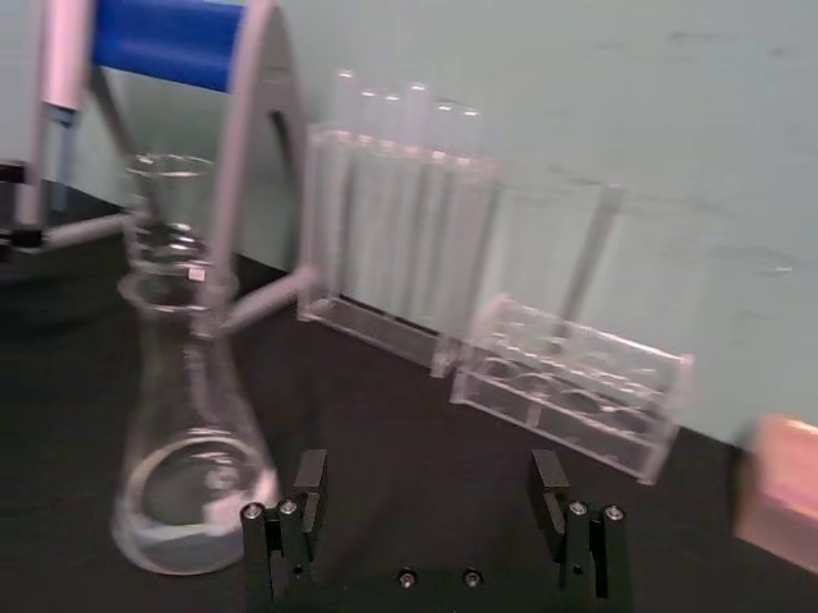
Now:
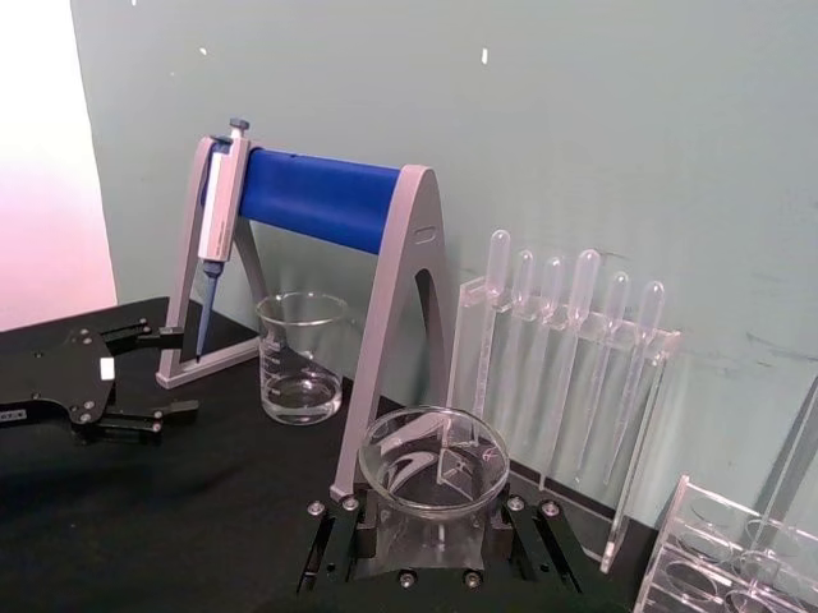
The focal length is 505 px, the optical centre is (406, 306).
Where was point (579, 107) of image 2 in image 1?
out of view
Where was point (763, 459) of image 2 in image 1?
[563, 275]
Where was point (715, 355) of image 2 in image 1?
[528, 187]
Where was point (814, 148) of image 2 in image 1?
out of view
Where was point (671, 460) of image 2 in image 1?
[497, 287]
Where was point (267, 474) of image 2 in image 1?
[133, 316]
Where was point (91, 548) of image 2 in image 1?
out of view
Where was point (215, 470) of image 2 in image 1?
[78, 314]
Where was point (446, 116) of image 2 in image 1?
out of view
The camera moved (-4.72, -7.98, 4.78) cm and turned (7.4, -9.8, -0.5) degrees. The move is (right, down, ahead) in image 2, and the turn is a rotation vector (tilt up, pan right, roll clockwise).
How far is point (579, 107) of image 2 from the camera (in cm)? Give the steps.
Match in image 1: out of view, so can't triangulate
Estimated depth ≈ 37.3 cm
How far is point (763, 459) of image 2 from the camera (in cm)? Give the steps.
Match in image 1: (563, 275)
Lens distortion: small
With the camera's turn undone = (563, 275) rotated by (-7.4, 9.8, 0.5) degrees = (664, 342)
Parallax in y = 342 - 459 = -117 px
Pixels from centre = 342 - 306 = 36 px
Depth = (focal length * move down - pixels from centre * move ahead) / parallax = (505 * (-7.98) - 36 * 4.78) / (-117) = (-4029.9 - 172.08) / (-117) = -4201.98 / (-117) = 35.9 cm
